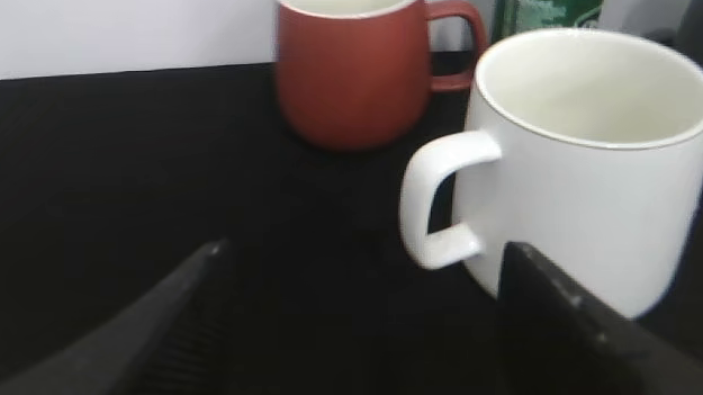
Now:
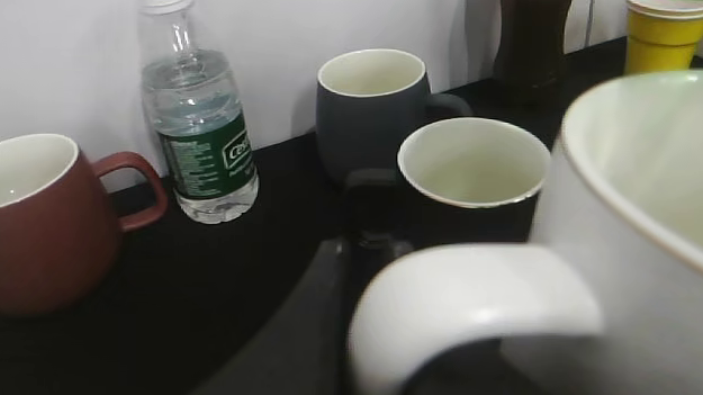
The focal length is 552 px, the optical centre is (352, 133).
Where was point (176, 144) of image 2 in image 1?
[523, 1]
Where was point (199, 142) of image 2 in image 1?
[555, 3]
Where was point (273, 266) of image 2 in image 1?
hidden
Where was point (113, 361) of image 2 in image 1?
hidden
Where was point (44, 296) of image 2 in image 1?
[354, 133]
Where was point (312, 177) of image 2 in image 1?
hidden
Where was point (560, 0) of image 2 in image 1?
out of view
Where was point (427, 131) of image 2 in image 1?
out of view
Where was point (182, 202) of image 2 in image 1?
hidden
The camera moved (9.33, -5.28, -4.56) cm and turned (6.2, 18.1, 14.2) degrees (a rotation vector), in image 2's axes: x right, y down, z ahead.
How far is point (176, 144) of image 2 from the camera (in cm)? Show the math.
In image 1: (523, 1)
Lens distortion: small
Corrected for the turn = (523, 1) rotated by (-6.2, -18.1, -14.2) degrees = (316, 52)
Shift in x = 316 - 176 = 140 px
Pixels from centre = 316 - 352 = -36 px
Depth = (focal length * move right - pixels from centre * move ahead) / shift = (552 * 9.33 - (-36) * (-4.56)) / 140 = (5150.16 - 164.16) / 140 = 4986 / 140 = 35.6 cm
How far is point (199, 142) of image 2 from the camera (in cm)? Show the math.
In image 1: (555, 3)
Lens distortion: small
Corrected for the turn = (555, 3) rotated by (-6.2, -18.1, -14.2) degrees = (344, 48)
Shift in x = 344 - 199 = 145 px
Pixels from centre = 344 - 352 = -8 px
Depth = (focal length * move right - pixels from centre * move ahead) / shift = (552 * 9.33 - (-8) * (-4.56)) / 145 = (5150.16 - 36.48) / 145 = 5113.68 / 145 = 35.3 cm
